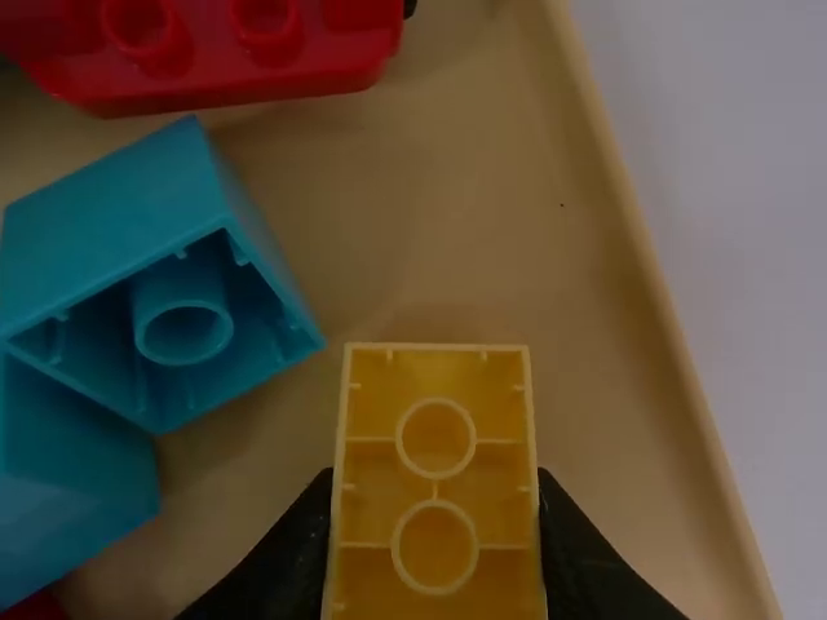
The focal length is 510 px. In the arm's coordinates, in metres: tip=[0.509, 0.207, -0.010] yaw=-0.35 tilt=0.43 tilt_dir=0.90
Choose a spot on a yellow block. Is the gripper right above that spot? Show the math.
Yellow block: at (434, 481)
Where the gripper would land: (427, 497)
Gap right in the picture: about -0.001 m
Gap up in the picture: about 0.008 m
Picture right, in the arm's axes = (cos(yaw), sin(yaw)) = (cos(-0.35), sin(-0.35)) = (0.939, -0.343)
Picture up, in the arm's axes = (-sin(yaw), cos(yaw)) = (0.343, 0.939)
Move = gap right * picture right + gap up * picture up = -0.001 * (0.939, -0.343) + 0.008 * (0.343, 0.939) = (0.002, 0.008) m
Target = tip + move = (0.509, 0.207) + (0.002, 0.008) = (0.511, 0.215) m
Distance to move = sqrt(0.002^2 + 0.008^2) = 0.008 m
Lined up (within 0.02 m)? 0.008 < 0.02, so yes
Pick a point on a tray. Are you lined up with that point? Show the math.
Tray: at (646, 273)
Where the gripper would land: (427, 497)
Gap right in the picture: about 0.045 m
Gap up in the picture: about 0.042 m
Picture right, in the arm's axes = (cos(yaw), sin(yaw)) = (cos(-0.35), sin(-0.35)) = (0.939, -0.343)
Picture up, in the arm's axes = (-sin(yaw), cos(yaw)) = (0.343, 0.939)
Move = gap right * picture right + gap up * picture up = 0.045 * (0.939, -0.343) + 0.042 * (0.343, 0.939) = (0.057, 0.024) m
Target = tip + move = (0.509, 0.207) + (0.057, 0.024) = (0.566, 0.231) m
Distance to move = sqrt(0.057^2 + 0.024^2) = 0.062 m
Lined up (within 0.02 m)? 0.062 >= 0.02, so no
